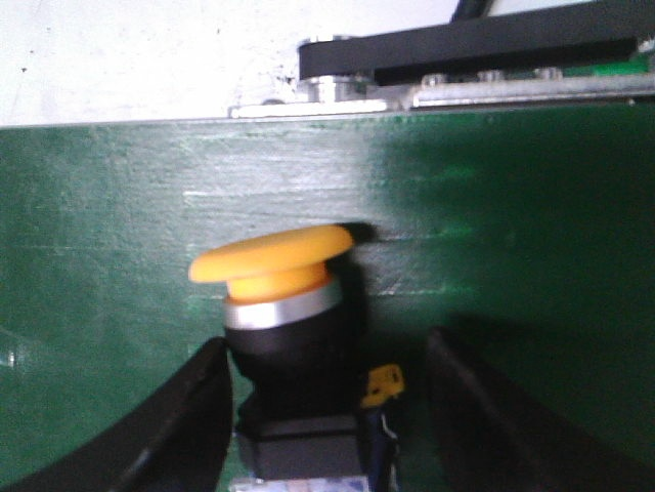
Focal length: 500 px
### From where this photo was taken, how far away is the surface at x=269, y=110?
14.0 centimeters

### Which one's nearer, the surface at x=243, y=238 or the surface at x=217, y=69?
the surface at x=243, y=238

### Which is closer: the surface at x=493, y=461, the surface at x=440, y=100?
the surface at x=493, y=461

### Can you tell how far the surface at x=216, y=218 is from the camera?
14.2 centimeters

